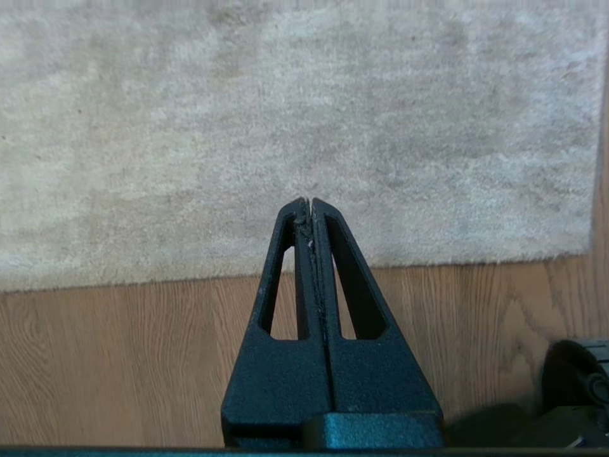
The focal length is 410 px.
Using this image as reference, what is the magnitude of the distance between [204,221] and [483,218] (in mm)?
356

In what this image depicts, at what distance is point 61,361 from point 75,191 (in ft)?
0.866

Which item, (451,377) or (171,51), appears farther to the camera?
(451,377)

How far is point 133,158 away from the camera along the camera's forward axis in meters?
0.514

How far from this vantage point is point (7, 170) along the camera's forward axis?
0.514 metres

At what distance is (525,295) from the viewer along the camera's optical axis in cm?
55.9

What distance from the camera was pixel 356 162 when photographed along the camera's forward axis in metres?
0.519

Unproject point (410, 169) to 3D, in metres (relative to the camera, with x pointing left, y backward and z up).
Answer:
(-0.131, -0.521, 0.073)

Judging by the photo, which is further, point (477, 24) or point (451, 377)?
point (451, 377)

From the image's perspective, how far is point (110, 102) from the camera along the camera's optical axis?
19.70 inches

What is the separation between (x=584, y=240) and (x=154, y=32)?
59.5 cm

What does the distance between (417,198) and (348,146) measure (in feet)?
0.360

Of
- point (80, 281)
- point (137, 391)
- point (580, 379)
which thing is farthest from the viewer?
point (137, 391)

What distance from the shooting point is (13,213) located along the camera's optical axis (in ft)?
1.725

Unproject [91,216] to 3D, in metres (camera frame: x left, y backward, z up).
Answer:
(0.291, -0.527, 0.016)

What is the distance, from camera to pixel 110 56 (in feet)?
1.607

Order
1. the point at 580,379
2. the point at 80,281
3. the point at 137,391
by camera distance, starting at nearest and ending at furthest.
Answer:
1. the point at 580,379
2. the point at 80,281
3. the point at 137,391

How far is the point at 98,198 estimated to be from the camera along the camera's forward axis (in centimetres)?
52.3

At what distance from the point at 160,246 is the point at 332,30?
35.1 centimetres

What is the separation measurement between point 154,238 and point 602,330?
613mm

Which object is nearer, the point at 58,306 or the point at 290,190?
the point at 290,190

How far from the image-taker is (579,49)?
501mm

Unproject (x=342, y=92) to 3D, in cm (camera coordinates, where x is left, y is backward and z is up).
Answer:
(-4.4, -50.5, 16.6)
